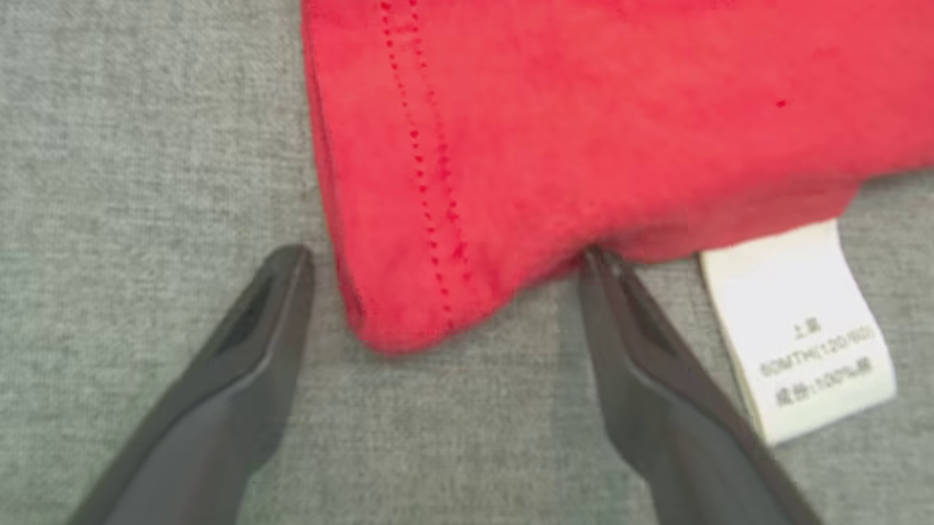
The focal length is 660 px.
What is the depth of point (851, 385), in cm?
10.6
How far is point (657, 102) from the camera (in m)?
0.111
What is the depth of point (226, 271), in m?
0.097
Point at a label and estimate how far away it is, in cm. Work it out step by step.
Position in the image: (800, 335)
Edge pixels: (771, 237), (829, 423)
Apparent span = √((829 − 771)² + (423 − 237)²) = 195 px
Real span ≈ 3.1 cm
Distance = focal length × real span / apparent span = 660 × 3.1 / 195 = 10.5 cm
